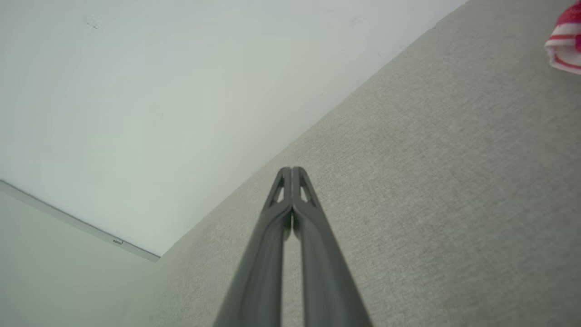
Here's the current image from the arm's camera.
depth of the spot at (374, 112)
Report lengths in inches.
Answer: About 12.5 in.
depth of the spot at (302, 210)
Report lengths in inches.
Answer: About 3.1 in.
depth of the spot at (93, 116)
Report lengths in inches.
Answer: About 25.2 in.
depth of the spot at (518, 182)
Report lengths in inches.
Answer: About 5.7 in.
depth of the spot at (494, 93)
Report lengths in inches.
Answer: About 7.8 in.
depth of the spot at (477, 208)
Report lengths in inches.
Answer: About 6.1 in.
